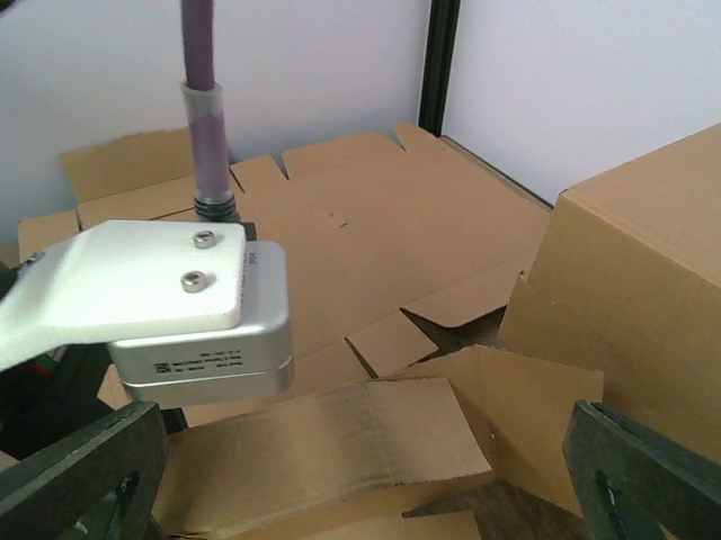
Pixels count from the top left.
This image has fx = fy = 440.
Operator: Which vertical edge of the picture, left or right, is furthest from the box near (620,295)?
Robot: left
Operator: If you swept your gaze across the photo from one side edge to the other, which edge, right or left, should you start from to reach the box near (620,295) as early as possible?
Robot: right
